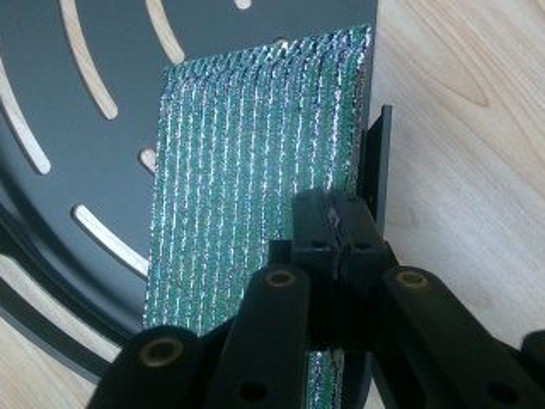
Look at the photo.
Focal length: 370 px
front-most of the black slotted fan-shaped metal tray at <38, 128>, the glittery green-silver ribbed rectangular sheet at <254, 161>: the glittery green-silver ribbed rectangular sheet
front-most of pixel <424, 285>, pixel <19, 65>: pixel <424, 285>
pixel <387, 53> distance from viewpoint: 171 millimeters
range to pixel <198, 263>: 159 millimeters
